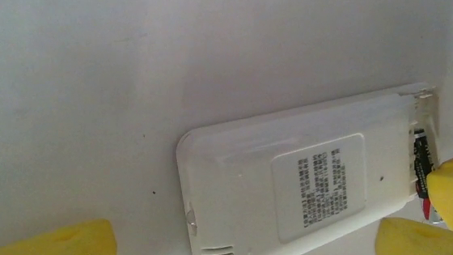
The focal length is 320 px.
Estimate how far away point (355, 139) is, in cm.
11.8
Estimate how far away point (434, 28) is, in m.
0.159
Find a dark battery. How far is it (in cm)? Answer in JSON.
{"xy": [423, 164], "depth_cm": 13.9}
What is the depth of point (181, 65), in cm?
10.5
